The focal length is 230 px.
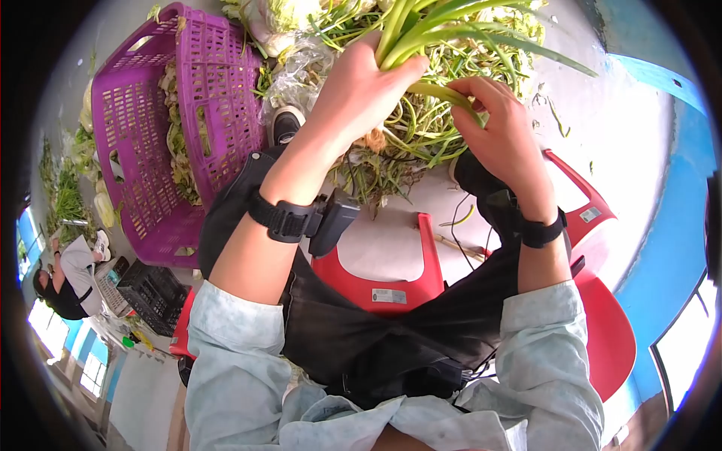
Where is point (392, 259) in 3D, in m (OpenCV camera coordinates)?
(0.094, 0.123, 0.964)

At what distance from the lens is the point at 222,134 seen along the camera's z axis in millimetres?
412

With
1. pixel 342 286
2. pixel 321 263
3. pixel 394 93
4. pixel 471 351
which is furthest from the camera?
pixel 321 263

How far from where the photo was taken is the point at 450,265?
0.886m

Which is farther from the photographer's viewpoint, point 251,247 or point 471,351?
point 471,351

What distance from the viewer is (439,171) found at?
2.498ft

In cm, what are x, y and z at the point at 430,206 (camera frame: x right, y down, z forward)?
(22.3, -8.6, 83.6)

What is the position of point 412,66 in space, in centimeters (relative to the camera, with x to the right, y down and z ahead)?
(3.8, -14.8, 17.0)

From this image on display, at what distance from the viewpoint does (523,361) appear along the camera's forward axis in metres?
0.200

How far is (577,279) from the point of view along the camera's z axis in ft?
1.554

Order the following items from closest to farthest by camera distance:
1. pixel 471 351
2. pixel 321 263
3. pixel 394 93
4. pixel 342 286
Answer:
pixel 394 93
pixel 471 351
pixel 342 286
pixel 321 263

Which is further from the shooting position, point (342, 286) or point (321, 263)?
point (321, 263)

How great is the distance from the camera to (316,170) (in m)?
0.178

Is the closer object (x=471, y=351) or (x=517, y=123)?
(x=517, y=123)

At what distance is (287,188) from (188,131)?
0.309 meters

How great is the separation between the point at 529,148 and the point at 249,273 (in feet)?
0.962

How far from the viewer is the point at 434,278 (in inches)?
23.50

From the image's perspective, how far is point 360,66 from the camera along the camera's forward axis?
0.510 ft

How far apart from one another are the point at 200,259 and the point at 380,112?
285 mm

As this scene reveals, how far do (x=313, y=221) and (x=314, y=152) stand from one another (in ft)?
0.235

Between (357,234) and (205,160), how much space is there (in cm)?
61.9

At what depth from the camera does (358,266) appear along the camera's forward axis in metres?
0.968

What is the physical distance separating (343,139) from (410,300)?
15.87 inches
